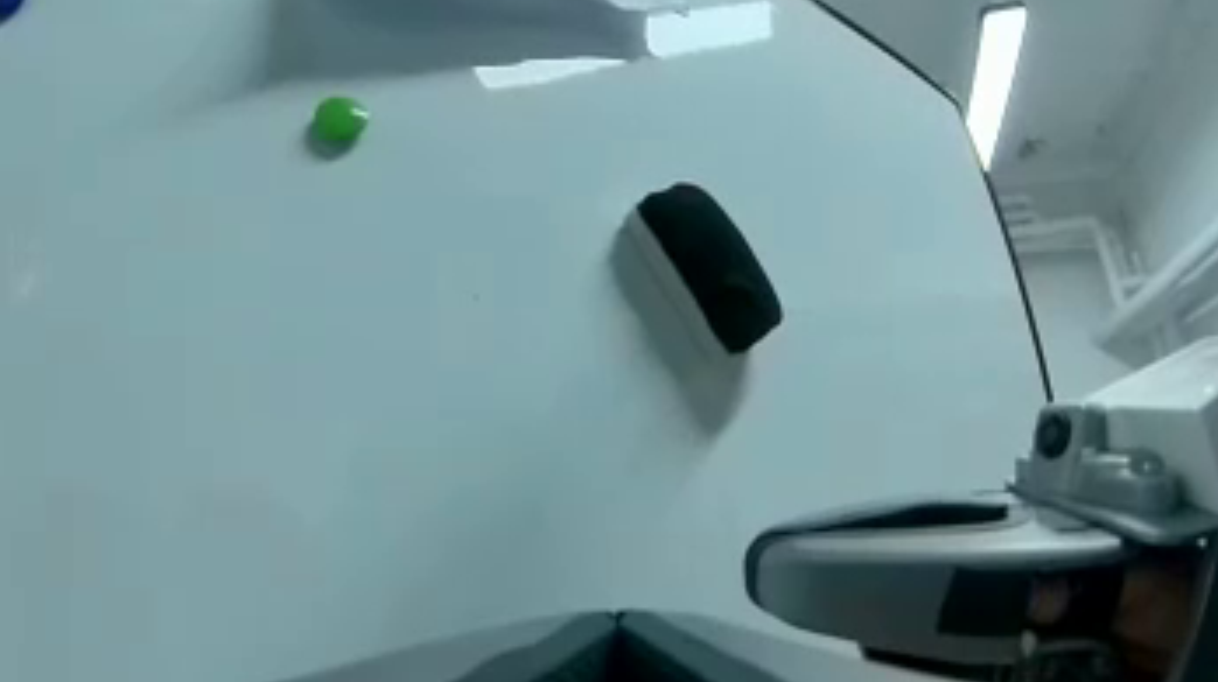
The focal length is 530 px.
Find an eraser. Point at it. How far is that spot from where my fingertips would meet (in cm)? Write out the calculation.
Where the fingertips would meet: pixel (645, 596), depth ≈ 11.0 cm
Eraser: pixel (712, 260), depth ≈ 30.6 cm
Ahead = object depth − fingertip depth = 30.6 − 11.0 = 19.6 cm
Right of the fingertips ≈ 5.3 cm
Down from the fingertips ≈ -10.9 cm
Straight-line distance = √(ahead² + right² + down²) = √(19.6² + 5.3² + (-10.9)²) = 23.0 cm
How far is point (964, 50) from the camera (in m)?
2.585
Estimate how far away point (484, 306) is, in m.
0.277
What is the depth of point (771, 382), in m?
0.347
